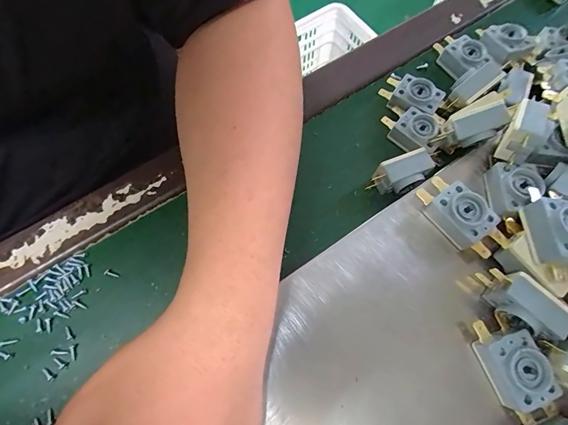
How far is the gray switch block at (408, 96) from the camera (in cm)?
27.6
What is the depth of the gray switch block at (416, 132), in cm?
26.5
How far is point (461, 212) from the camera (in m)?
0.206
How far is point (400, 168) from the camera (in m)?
0.239
